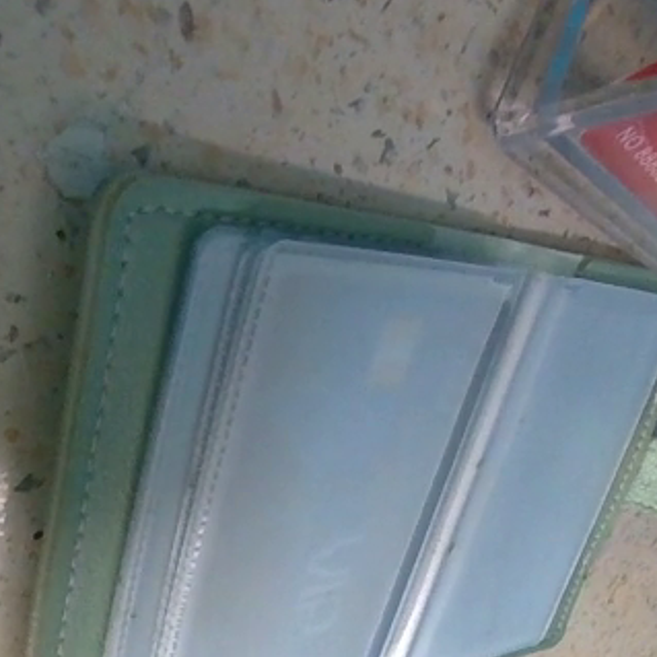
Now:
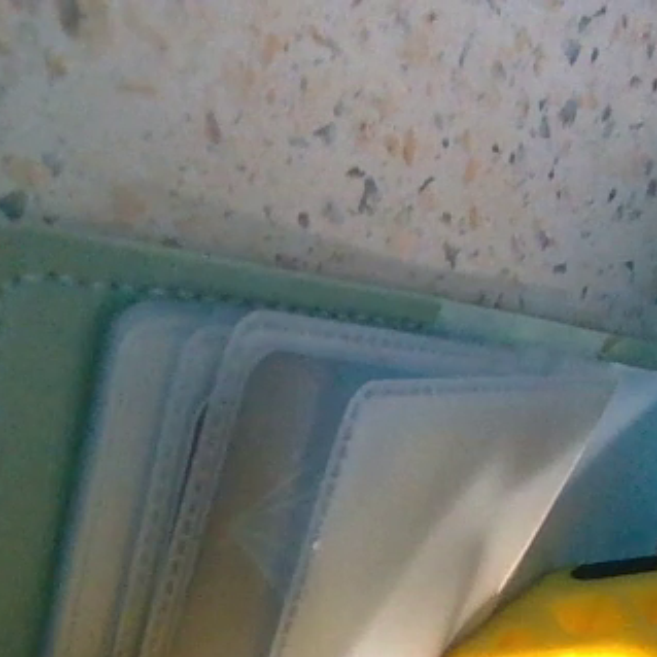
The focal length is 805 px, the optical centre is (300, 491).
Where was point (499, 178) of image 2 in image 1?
[492, 139]
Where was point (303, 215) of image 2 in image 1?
[338, 165]
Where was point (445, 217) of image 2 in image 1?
[448, 169]
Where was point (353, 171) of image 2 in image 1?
[376, 133]
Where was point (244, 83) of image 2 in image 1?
[299, 69]
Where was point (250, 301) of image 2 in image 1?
[290, 225]
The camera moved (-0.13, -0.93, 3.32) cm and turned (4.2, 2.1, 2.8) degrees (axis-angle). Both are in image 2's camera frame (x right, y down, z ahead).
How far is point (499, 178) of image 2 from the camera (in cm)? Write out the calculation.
Same point in image 1: (492, 139)
Lens distortion: small
Without the rotation = (492, 139) rotated by (-4.2, -2.1, -2.8) degrees = (441, 202)
Shift in x = 441 - 499 = -58 px
Pixels from centre = 441 - 300 = 141 px
Depth = (focal length * move right - pixels from centre * move ahead) / shift = (805 * (-0.13) - 141 * 3.32) / (-58) = (-104.65 - 468.12) / (-58) = -572.77 / (-58) = 9.9 cm
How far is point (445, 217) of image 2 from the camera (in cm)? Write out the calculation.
Same point in image 1: (448, 169)
Lens distortion: small
Without the rotation = (448, 169) rotated by (-4.2, -2.1, -2.8) degrees = (400, 231)
Shift in x = 400 - 445 = -45 px
Pixels from centre = 400 - 300 = 100 px
Depth = (focal length * move right - pixels from centre * move ahead) / shift = (805 * (-0.13) - 100 * 3.32) / (-45) = (-104.65 - 332) / (-45) = -436.65 / (-45) = 9.7 cm
